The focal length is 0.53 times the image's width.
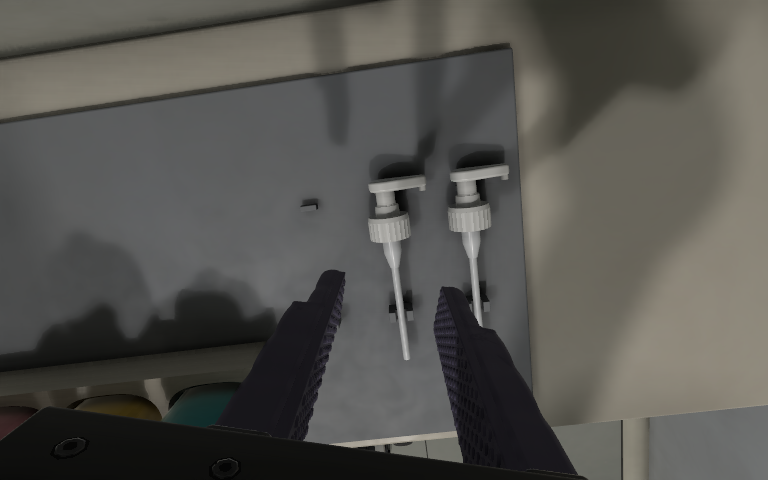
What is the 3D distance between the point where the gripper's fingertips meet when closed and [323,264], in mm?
117

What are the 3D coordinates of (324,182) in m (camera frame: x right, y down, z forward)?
(-0.043, -0.041, 0.298)

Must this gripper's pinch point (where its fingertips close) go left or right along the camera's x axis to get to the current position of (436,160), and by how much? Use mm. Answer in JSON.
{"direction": "right", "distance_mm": 34}

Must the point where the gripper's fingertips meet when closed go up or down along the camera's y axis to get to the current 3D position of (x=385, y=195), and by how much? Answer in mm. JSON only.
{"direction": "up", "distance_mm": 60}

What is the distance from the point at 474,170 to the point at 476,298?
0.303 ft

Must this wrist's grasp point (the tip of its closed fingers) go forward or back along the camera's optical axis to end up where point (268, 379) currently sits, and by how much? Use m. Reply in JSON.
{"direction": "back", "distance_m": 0.099}

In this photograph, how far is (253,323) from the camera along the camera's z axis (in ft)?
1.065

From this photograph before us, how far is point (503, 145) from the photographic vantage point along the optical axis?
11.40 inches

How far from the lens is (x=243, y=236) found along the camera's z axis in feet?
1.011

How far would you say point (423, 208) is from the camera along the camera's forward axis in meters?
0.301

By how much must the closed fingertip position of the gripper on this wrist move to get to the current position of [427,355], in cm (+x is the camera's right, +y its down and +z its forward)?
(3.1, 6.1, 12.2)

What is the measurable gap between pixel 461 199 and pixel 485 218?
0.020m

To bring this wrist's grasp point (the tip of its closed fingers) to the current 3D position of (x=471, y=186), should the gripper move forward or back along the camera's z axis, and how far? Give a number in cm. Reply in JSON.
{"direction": "forward", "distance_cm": 7.1}

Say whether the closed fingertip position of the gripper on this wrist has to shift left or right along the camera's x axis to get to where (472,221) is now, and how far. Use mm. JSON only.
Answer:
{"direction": "right", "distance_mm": 56}

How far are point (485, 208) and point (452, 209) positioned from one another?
0.071 ft

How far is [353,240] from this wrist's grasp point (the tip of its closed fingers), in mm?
109

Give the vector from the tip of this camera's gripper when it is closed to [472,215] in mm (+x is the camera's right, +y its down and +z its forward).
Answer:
(55, -47, 67)

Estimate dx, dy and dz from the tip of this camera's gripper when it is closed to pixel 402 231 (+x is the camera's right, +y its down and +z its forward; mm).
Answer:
(9, -36, 74)

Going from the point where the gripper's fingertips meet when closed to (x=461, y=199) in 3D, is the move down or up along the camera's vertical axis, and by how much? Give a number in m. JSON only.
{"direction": "up", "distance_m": 0.058}

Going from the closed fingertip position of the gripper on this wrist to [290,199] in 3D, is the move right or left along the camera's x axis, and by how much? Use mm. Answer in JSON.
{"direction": "left", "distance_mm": 71}
